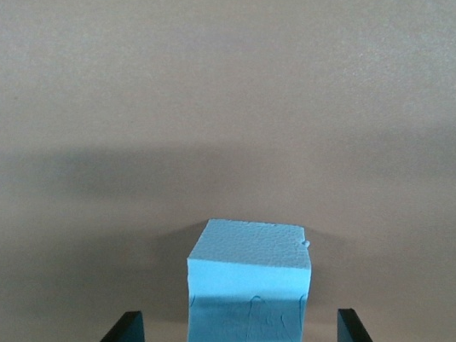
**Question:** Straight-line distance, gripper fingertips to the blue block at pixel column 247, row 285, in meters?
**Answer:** 0.025 m

